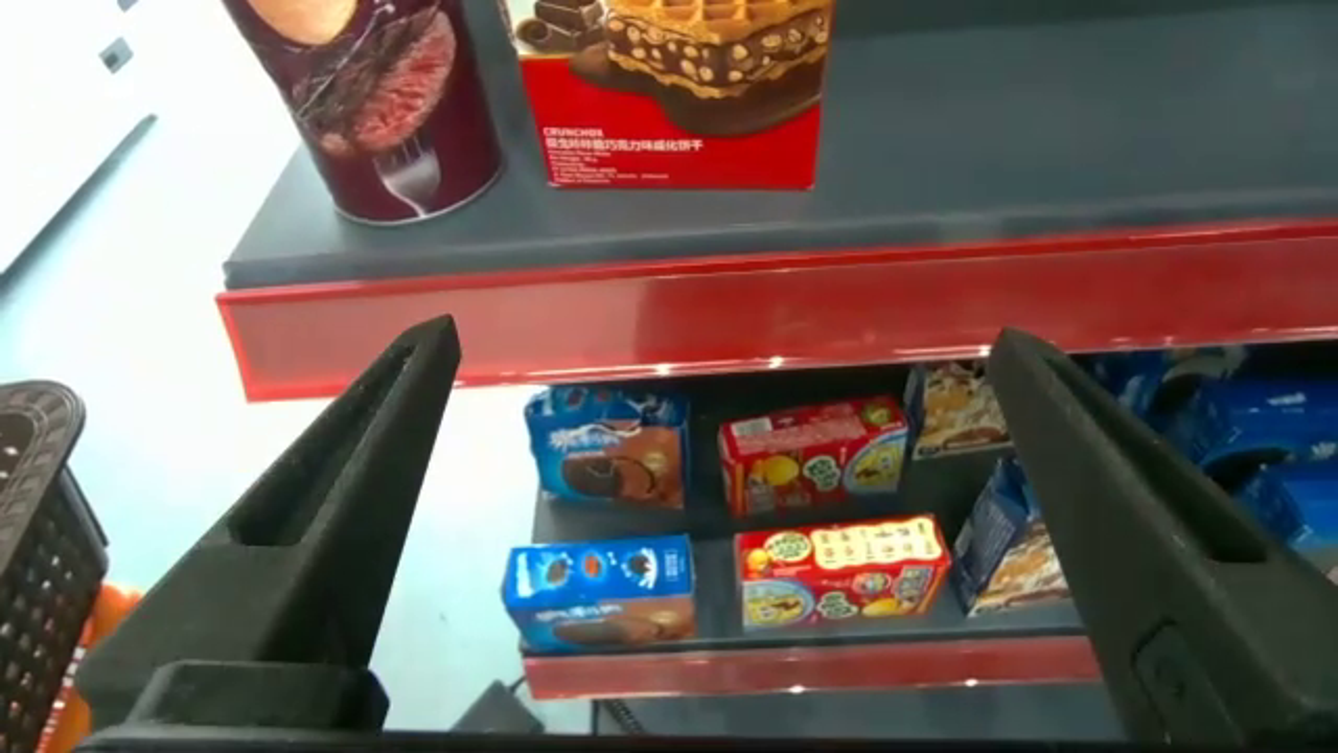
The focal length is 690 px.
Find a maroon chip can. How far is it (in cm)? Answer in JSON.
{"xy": [387, 105], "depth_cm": 20.4}
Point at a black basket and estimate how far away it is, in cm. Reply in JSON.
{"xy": [34, 544], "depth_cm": 24.8}
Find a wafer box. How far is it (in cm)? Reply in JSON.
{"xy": [670, 84], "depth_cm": 20.3}
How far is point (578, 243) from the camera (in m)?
0.215
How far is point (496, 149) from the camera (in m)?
0.239
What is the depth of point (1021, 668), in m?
0.514
